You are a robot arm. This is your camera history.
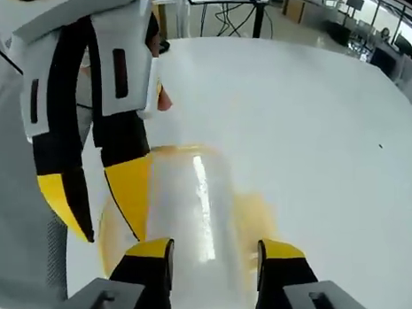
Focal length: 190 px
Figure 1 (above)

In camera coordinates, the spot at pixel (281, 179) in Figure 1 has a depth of 242 millimetres.
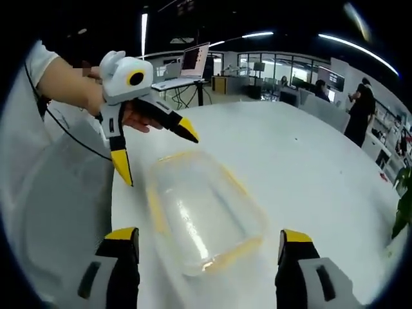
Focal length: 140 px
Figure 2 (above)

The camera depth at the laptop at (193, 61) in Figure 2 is 660 millimetres.
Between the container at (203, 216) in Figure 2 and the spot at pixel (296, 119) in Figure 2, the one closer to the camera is the container at (203, 216) in Figure 2.
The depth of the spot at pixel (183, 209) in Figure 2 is 222 millimetres.
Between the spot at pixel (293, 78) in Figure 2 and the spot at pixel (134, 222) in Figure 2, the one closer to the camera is the spot at pixel (134, 222) in Figure 2.
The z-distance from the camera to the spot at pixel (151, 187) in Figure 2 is 260 millimetres.
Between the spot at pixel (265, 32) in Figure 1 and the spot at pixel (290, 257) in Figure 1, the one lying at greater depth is the spot at pixel (265, 32) in Figure 1.
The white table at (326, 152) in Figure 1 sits 269 millimetres from the camera.
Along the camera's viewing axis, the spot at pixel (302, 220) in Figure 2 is 189 millimetres out.
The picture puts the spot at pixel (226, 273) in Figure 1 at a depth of 174 millimetres.
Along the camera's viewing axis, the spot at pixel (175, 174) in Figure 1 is 245 millimetres out.
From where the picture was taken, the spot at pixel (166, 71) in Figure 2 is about 4372 millimetres away.
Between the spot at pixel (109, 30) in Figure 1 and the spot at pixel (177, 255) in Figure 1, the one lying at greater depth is the spot at pixel (177, 255) in Figure 1.
